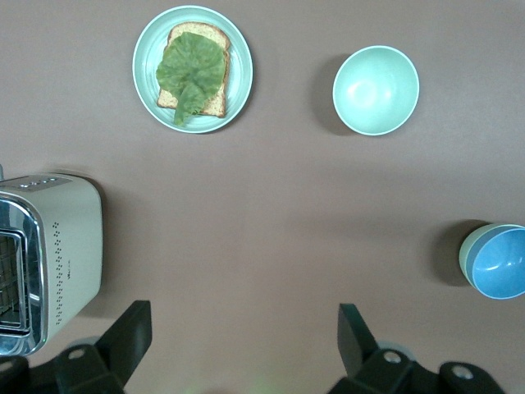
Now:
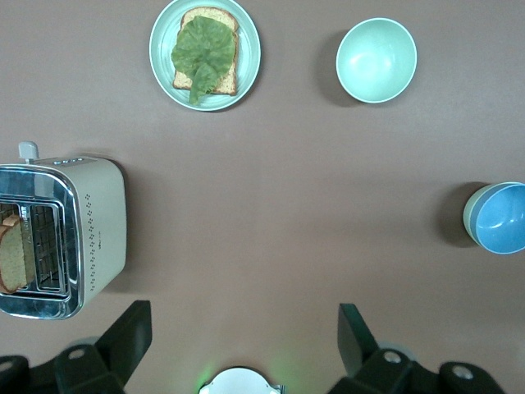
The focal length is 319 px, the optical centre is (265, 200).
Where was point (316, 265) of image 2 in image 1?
[302, 298]
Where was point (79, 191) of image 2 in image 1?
[45, 220]
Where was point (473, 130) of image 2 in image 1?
[474, 166]
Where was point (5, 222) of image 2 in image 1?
out of view
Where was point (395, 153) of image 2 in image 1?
[391, 186]
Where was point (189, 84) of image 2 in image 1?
[175, 104]
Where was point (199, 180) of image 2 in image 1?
[182, 204]
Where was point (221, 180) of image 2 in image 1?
[205, 205]
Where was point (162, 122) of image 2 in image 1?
[144, 142]
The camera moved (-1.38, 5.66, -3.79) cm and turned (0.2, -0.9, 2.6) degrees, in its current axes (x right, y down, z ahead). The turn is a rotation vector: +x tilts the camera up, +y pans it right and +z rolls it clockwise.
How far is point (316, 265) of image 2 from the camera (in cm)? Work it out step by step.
Match in image 1: (302, 298)
Lens distortion: small
Without the rotation = (302, 298) rotated by (-0.2, 0.9, -2.6) degrees = (312, 298)
Parallax in y = 298 - 265 = 33 px
Pixels from centre = 298 - 200 = 98 px
Depth = (focal length * move down - pixels from centre * move ahead) / parallax = (319 * 5.66 - 98 * (-3.79)) / 33 = (1805.54 - (-371.42)) / 33 = 2176.96 / 33 = 66.0 cm
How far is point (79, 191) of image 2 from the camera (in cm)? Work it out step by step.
Match in image 1: (45, 220)
Lens distortion: small
Without the rotation = (45, 220) rotated by (-0.2, 0.9, -2.6) degrees = (53, 231)
Parallax in y = 231 - 191 = 40 px
Pixels from centre = 231 - 200 = 31 px
Depth = (focal length * move down - pixels from centre * move ahead) / parallax = (319 * 5.66 - 31 * (-3.79)) / 40 = (1805.54 - (-117.49)) / 40 = 1923.03 / 40 = 48.1 cm
